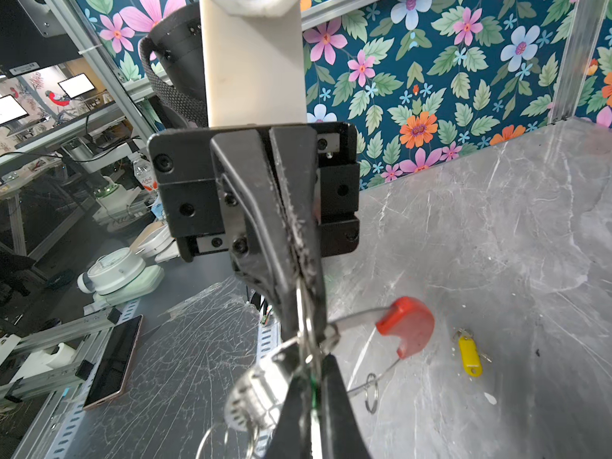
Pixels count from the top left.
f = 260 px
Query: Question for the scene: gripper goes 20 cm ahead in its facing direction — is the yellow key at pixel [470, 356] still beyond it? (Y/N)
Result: N.
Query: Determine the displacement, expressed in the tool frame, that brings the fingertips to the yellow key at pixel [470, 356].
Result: Move 210 mm to the right, 221 mm down and 169 mm forward.
